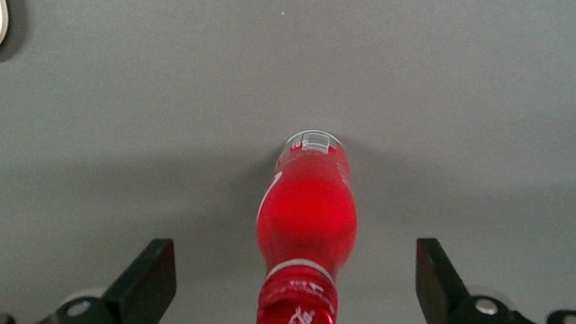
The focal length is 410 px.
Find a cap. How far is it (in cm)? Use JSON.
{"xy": [298, 296], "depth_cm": 13.2}
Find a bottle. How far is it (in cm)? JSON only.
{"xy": [306, 226], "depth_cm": 17.3}
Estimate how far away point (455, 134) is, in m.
0.32
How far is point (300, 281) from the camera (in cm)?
13.6
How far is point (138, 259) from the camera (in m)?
0.12
